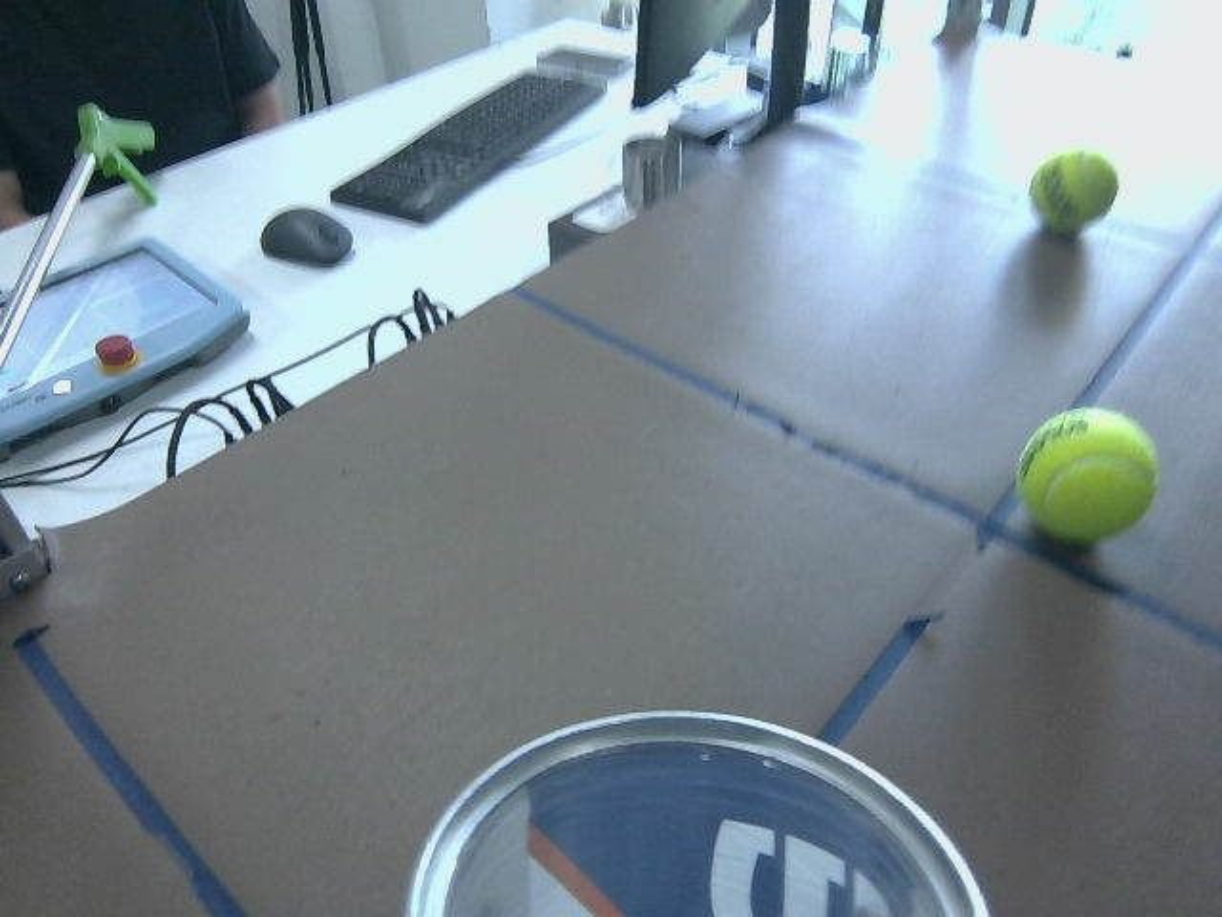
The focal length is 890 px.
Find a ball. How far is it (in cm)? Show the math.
Pixel: (1089, 467)
Edges: (1056, 415), (1121, 530)
Apparent size = √((1121 - 1056)² + (530 - 415)²) = 132 px
Real size ≈ 6.9 cm
Distance from the camera = focal length × real size / apparent size = 890 × 6.9 / 132 = 46.5 cm
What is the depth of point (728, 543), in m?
0.500
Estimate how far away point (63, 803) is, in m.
0.389
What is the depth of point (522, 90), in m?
1.255
